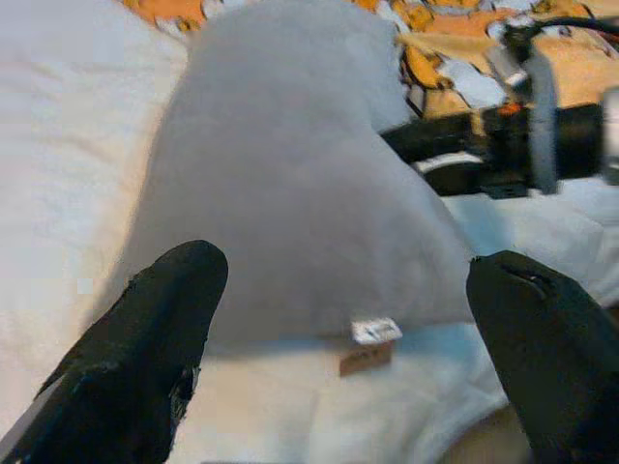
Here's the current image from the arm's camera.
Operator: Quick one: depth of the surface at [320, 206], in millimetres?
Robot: 240
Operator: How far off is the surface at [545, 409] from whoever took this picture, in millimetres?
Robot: 69
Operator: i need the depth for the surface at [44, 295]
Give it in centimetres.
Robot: 32.8
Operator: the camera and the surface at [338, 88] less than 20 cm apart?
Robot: no
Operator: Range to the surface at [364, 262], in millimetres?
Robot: 241
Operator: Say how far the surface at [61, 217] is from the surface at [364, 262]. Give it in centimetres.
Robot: 31.9
